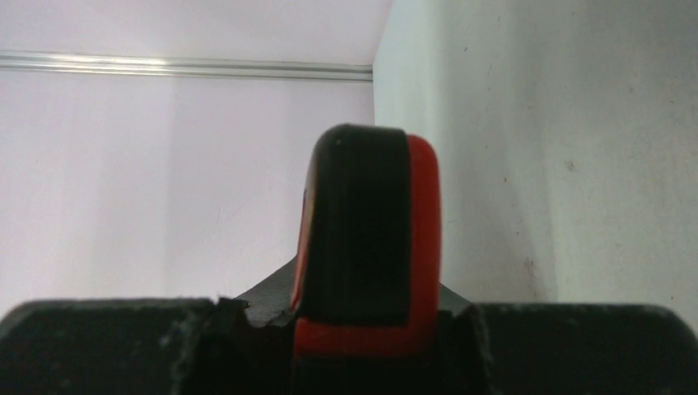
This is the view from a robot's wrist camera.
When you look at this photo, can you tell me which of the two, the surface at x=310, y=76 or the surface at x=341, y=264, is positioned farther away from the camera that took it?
the surface at x=310, y=76
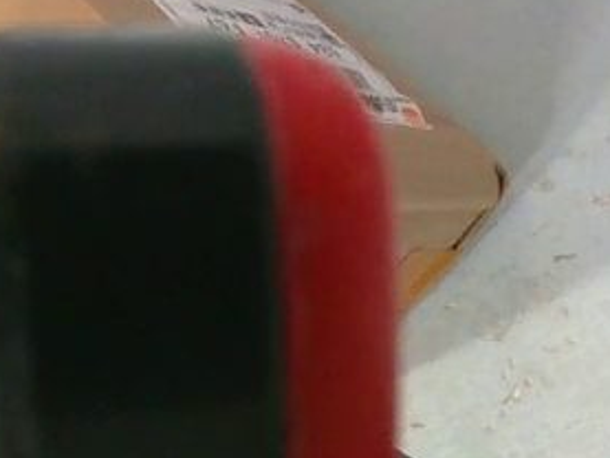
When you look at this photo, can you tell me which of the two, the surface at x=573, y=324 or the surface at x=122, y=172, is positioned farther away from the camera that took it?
the surface at x=573, y=324
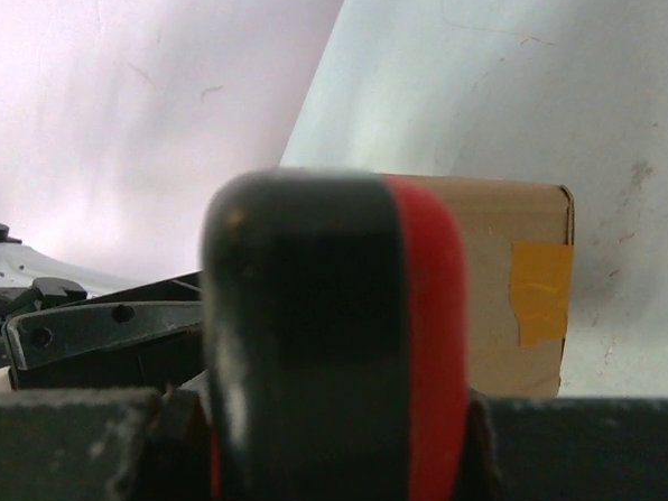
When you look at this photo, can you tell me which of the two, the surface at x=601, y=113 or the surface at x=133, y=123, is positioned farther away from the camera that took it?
the surface at x=133, y=123
